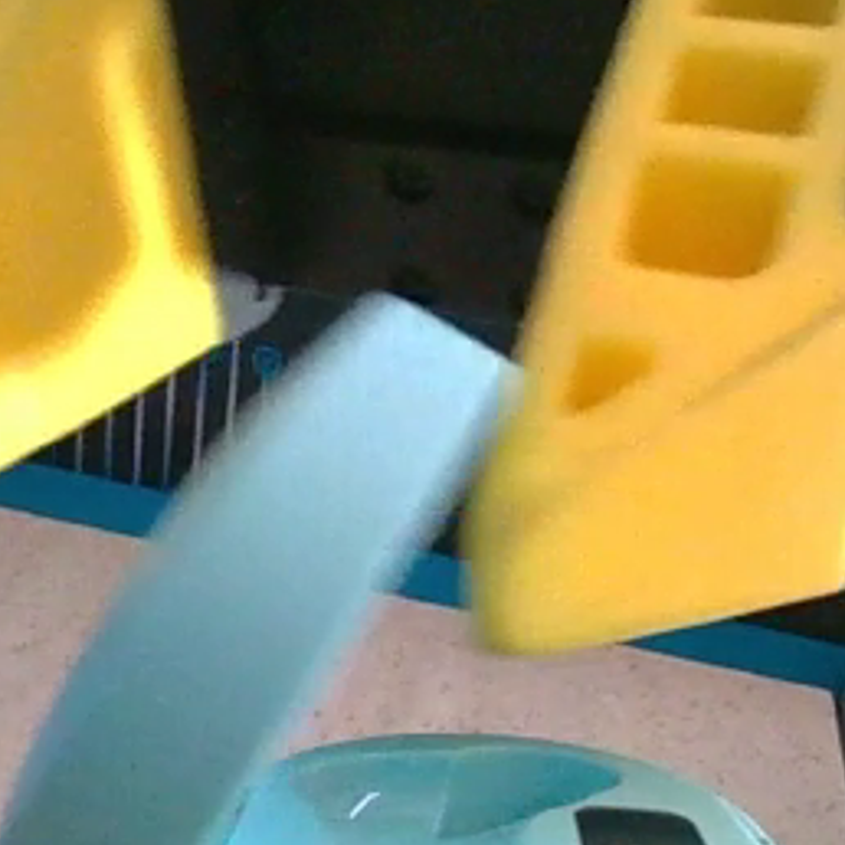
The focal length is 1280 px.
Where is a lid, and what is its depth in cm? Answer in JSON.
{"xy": [345, 466], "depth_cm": 6.3}
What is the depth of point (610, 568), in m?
0.085
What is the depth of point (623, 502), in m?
0.082
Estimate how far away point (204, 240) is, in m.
0.141
